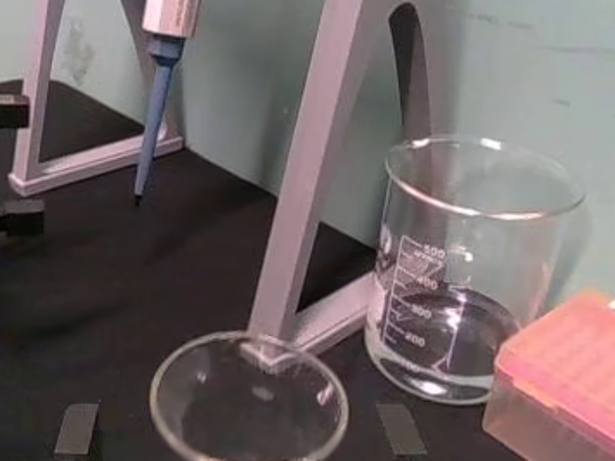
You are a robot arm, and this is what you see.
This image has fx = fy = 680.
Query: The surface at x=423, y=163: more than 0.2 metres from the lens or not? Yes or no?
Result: yes
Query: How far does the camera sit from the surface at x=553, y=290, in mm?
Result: 418 millimetres
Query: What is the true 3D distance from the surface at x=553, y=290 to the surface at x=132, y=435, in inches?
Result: 9.9 inches
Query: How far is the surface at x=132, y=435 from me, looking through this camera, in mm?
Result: 329 millimetres
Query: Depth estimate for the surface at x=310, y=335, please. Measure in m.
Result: 0.391 metres
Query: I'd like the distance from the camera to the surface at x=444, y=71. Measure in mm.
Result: 382 millimetres
